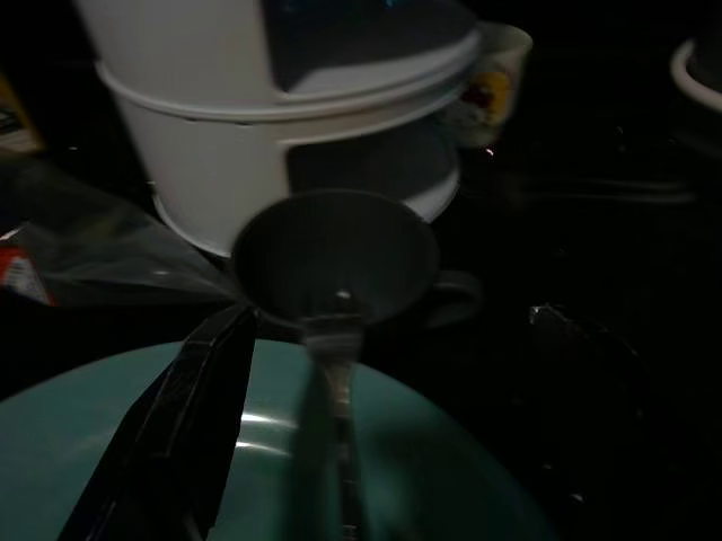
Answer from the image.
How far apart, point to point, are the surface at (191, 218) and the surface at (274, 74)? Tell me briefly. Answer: 0.113 metres
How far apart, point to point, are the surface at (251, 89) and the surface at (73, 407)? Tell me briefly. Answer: 0.154 metres
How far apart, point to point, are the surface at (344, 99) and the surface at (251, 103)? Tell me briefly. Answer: 0.046 metres
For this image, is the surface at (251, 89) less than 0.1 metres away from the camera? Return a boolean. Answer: False
